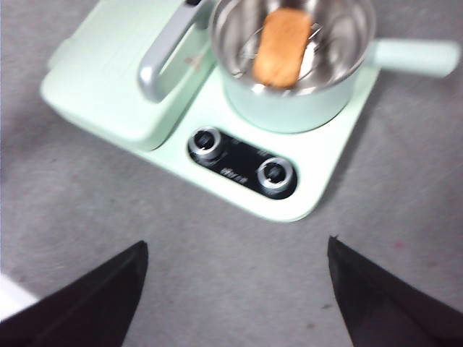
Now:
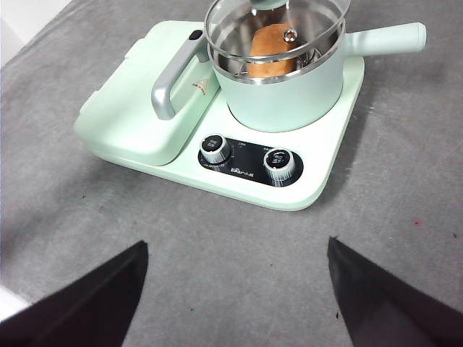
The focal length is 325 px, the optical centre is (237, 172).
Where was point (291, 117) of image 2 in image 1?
[295, 124]
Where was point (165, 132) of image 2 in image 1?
[151, 119]
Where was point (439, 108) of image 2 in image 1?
[444, 121]
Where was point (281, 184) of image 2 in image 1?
[275, 196]
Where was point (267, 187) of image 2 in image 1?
[259, 197]
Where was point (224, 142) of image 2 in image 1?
[218, 139]
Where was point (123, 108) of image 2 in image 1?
[102, 72]
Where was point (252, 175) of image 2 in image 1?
[245, 180]
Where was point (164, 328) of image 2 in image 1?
[142, 317]
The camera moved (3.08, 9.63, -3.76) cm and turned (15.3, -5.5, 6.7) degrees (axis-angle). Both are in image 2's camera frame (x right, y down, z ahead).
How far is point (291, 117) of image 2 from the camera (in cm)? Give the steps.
Match in image 1: (295, 124)
Lens distortion: small
Without the rotation = (295, 124) rotated by (-15.3, 5.5, -6.7) degrees = (326, 203)
Shift in y = 203 - 117 = 86 px
Pixels from centre = 203 - 172 = 31 px
Depth = (focal length * move down - pixels from centre * move ahead) / shift = (325 * 9.63 - 31 * (-3.76)) / 86 = (3129.75 - (-116.56)) / 86 = 3246.31 / 86 = 37.7 cm
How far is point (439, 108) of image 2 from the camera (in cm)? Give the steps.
Match in image 1: (444, 121)
Lens distortion: small
Without the rotation = (444, 121) rotated by (-15.3, 5.5, -6.7) degrees = (484, 181)
Shift in y = 181 - 108 = 73 px
Pixels from centre = 181 - 172 = 9 px
Depth = (focal length * move down - pixels from centre * move ahead) / shift = (325 * 9.63 - 9 * (-3.76)) / 73 = (3129.75 - (-33.84)) / 73 = 3163.59 / 73 = 43.3 cm
